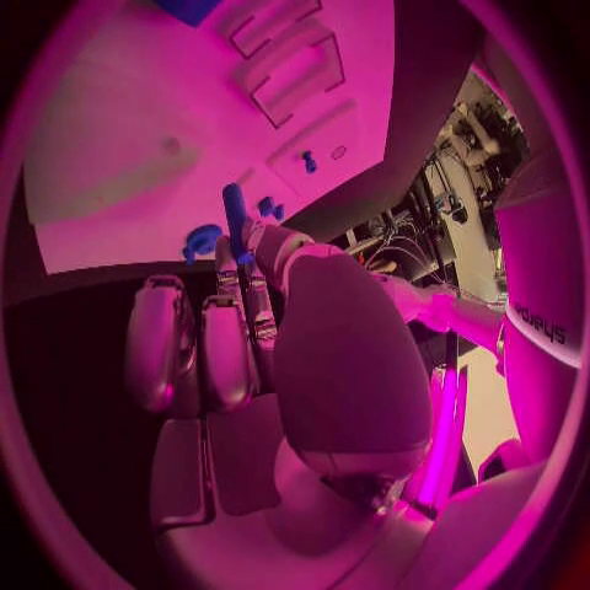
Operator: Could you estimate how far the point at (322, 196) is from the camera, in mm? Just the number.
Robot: 309
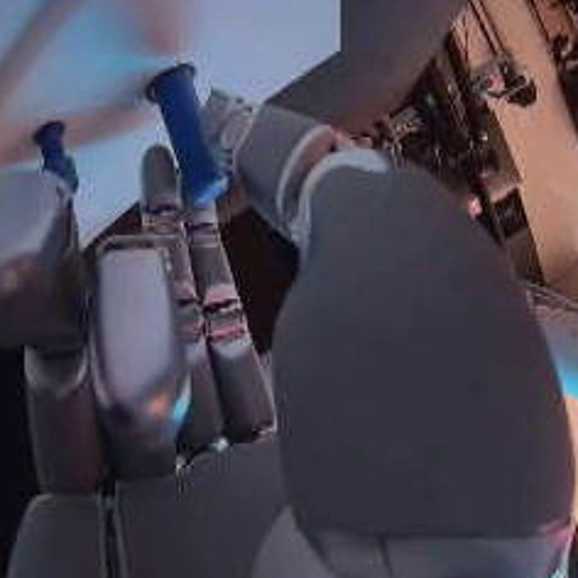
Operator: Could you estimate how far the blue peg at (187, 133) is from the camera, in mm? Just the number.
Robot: 111
